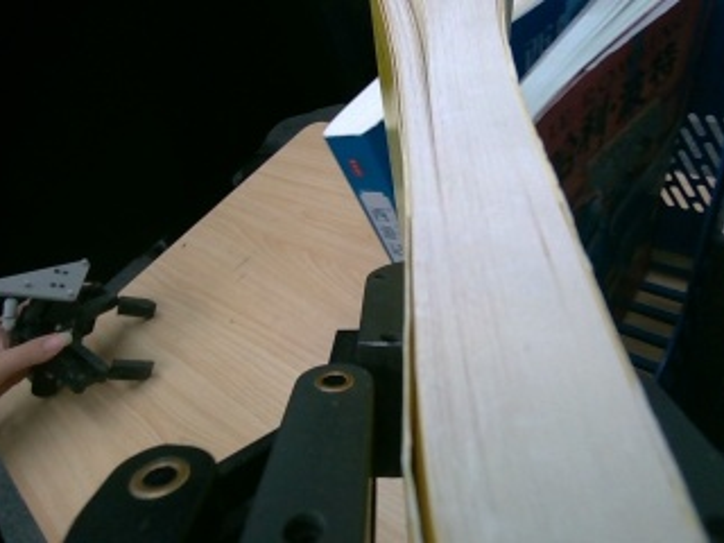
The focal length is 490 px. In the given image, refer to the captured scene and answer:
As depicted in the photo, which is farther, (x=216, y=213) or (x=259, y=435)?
(x=216, y=213)

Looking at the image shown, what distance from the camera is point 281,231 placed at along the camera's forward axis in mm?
633

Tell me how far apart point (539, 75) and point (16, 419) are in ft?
2.089

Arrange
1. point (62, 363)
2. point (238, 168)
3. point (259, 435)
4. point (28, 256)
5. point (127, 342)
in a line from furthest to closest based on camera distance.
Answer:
point (238, 168), point (28, 256), point (127, 342), point (62, 363), point (259, 435)

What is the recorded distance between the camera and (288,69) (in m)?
1.800

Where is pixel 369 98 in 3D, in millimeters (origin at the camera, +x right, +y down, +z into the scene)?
(4, -87, 248)

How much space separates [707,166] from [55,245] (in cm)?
160.0

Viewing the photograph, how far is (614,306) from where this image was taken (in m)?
0.355

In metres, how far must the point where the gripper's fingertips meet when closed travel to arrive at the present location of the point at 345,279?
0.424

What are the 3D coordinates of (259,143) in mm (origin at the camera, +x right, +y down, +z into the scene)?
(-379, -477, 1869)

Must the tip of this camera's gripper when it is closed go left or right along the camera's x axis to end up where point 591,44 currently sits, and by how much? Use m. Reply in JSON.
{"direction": "right", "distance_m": 0.085}

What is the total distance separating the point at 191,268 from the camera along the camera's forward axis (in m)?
0.651

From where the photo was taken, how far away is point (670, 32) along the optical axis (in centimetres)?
23.8

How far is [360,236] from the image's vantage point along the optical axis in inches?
22.52

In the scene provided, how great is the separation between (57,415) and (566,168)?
57.4 centimetres

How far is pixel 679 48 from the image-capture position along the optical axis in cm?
25.6

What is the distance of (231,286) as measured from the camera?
59.6 cm

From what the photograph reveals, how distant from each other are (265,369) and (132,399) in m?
0.155

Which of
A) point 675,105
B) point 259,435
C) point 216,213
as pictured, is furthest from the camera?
point 216,213

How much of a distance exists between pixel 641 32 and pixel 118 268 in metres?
1.706

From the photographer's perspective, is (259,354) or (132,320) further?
(132,320)

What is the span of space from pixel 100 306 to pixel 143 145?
1.137m

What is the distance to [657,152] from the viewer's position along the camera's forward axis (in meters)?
0.302

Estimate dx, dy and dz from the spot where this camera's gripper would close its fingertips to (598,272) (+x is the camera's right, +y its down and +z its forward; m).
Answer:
(0.136, -0.006, 0.196)

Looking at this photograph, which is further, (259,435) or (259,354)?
(259,354)

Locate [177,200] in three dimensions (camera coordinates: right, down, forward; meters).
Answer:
(-0.622, -0.243, 1.727)

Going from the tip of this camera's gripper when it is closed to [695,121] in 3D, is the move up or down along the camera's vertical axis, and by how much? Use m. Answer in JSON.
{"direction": "up", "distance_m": 0.109}
